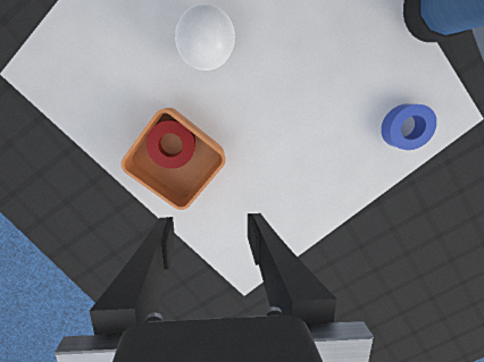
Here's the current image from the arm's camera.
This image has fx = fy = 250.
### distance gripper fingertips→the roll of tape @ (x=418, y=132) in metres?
0.346 metres

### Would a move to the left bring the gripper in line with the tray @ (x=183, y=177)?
yes

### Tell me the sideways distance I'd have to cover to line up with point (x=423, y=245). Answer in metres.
right: 0.342 metres

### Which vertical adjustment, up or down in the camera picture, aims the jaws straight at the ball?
up

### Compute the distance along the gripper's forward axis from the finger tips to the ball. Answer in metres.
0.149 metres

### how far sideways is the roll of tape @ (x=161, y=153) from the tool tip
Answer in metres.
left: 0.061 metres

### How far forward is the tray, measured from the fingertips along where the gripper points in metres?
0.212 metres

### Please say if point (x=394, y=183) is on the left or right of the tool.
right

